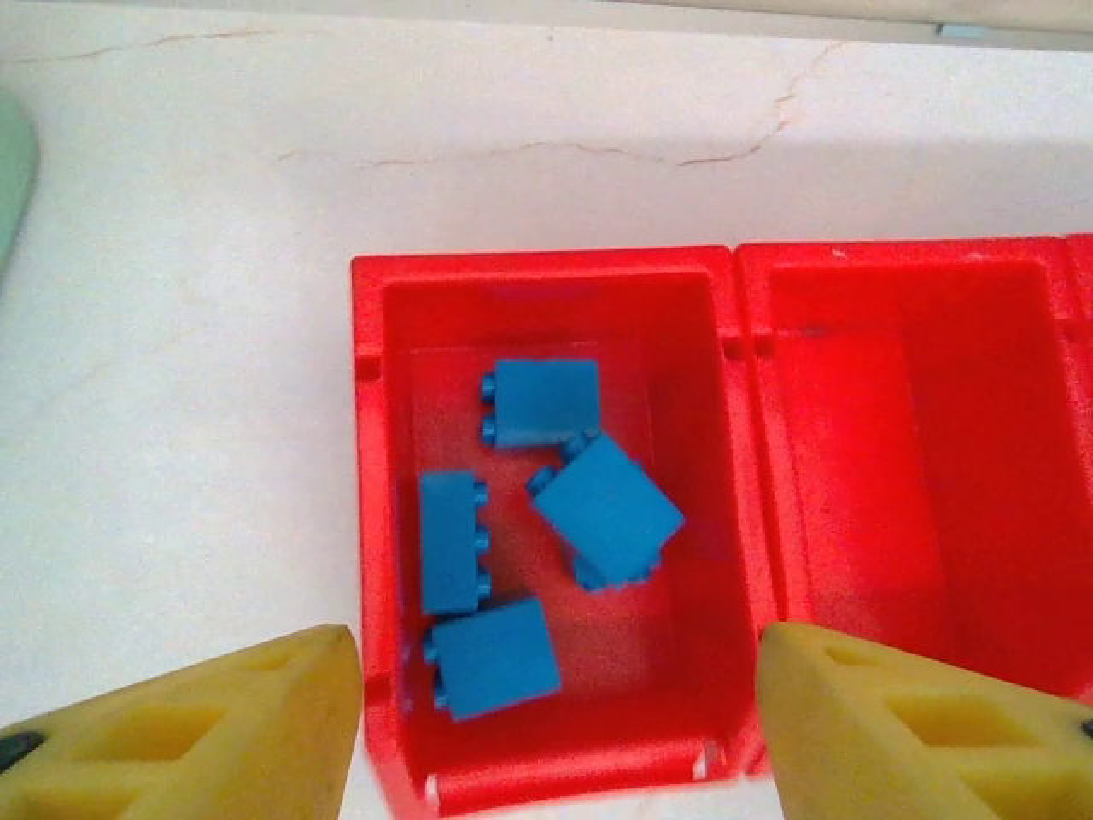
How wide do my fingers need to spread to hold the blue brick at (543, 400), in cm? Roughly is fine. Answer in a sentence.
The blue brick at (543, 400) is roughly 4cm across.
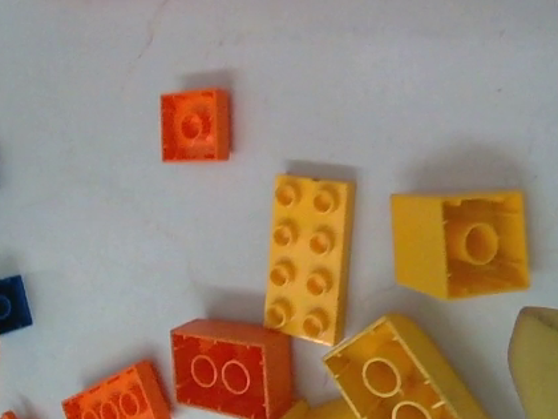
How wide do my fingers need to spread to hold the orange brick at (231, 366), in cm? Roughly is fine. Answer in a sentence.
The orange brick at (231, 366) is roughly 4cm across.
